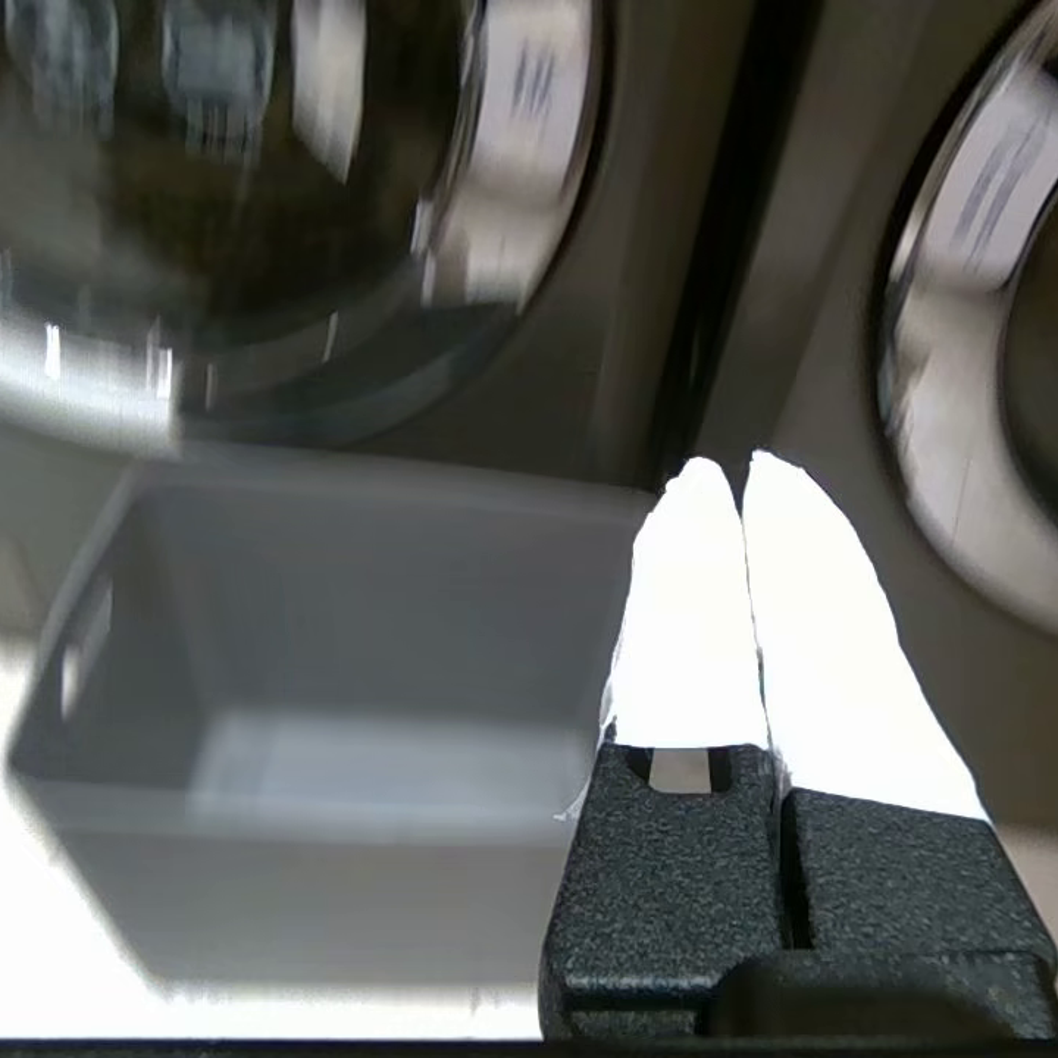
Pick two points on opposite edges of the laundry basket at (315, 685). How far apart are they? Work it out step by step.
True span ≈ 36.5 cm
Edge pixels: (260, 988), (357, 463)
Apparent span = √((357 - 260)² + (988 - 463)²) = 534 px
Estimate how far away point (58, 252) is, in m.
0.572
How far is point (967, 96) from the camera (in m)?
0.463
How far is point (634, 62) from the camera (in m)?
0.485
